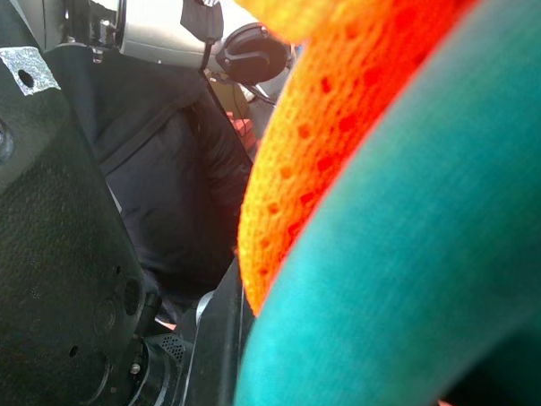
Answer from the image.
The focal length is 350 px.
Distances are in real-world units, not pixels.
est. distance pixel (x=102, y=21) to pixel (x=155, y=340): 27 cm.
viewer distance to pixel (x=228, y=310): 7 cm.
deeper object, pixel (x=155, y=340) vs pixel (x=102, y=21): Pixel (x=155, y=340).
pixel (x=151, y=239) depth value: 60 cm.
Distance (pixel (x=81, y=8), pixel (x=228, y=310)): 27 cm.
range to pixel (x=116, y=154): 52 cm.
